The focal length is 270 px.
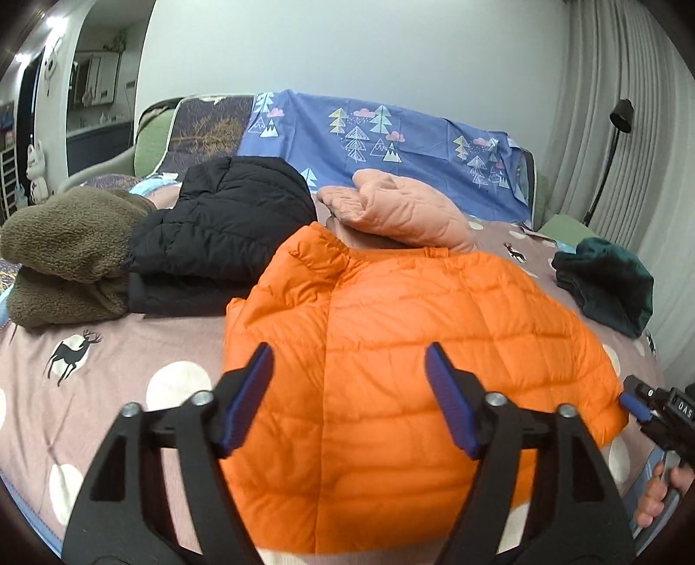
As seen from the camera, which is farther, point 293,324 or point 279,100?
point 279,100

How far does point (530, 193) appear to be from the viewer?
1.150 meters

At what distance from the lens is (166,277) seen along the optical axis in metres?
0.251

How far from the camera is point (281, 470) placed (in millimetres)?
115

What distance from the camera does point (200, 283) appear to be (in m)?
0.257

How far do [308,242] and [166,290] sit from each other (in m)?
0.171

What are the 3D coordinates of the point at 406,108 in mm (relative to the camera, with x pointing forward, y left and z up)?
(1075, -283, 797)

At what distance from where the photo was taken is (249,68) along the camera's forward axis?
102.2 centimetres

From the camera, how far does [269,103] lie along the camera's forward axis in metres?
1.032

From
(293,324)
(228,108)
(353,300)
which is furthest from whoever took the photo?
(228,108)

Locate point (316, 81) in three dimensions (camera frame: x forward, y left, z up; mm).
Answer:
(1075, 153, 970)

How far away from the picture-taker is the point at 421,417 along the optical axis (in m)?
0.143

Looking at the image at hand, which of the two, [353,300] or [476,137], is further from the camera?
[476,137]

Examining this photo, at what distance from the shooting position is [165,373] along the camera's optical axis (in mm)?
197

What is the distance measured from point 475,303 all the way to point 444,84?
1.419 m

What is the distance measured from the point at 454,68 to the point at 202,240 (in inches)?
60.53

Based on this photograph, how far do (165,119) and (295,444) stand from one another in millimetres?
1573
